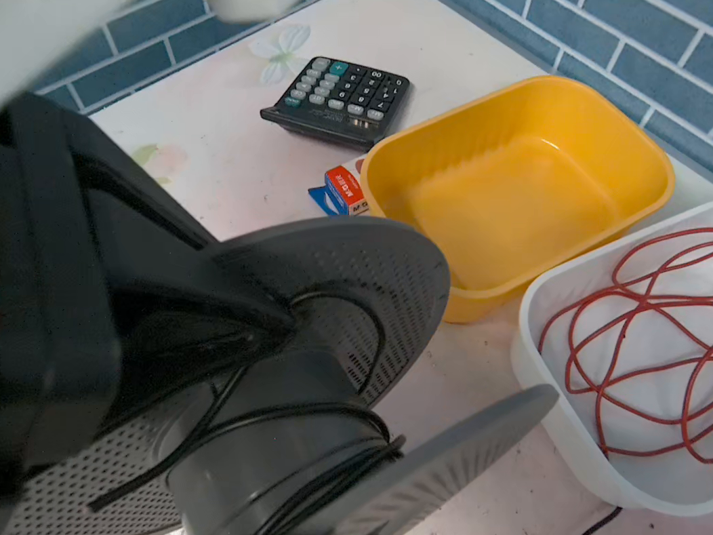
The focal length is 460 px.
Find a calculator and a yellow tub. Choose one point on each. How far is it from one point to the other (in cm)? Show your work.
Calculator: pixel (339, 103), depth ~ 47.6 cm
Yellow tub: pixel (529, 173), depth ~ 45.8 cm
Difference in the image plane ~ 20.3 cm
Depth difference = 47.6 - 45.8 = 1.8 cm
Distance = sqrt(difference in the image plane**2 + depth difference**2) = sqrt(20.3**2 + 1.8**2) = 20.4 cm
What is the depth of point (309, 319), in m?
0.154
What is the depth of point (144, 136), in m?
0.489
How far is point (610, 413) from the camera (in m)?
0.348
